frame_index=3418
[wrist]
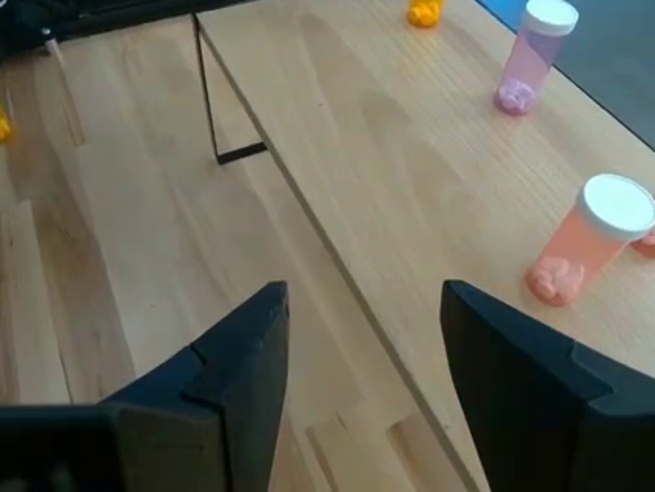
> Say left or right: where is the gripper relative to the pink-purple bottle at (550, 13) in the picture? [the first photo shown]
left
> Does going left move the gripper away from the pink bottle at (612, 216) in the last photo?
yes
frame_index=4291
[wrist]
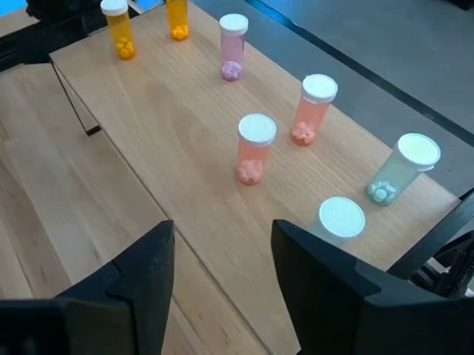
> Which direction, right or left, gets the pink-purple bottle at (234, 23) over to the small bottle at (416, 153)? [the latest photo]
right
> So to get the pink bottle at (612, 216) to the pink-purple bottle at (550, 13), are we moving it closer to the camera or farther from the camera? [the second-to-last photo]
farther
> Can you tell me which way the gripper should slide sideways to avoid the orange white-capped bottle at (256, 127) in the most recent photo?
left
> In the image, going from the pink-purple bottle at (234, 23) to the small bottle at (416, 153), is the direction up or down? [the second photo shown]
down
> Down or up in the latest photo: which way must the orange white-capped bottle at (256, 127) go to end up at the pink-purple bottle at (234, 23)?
up
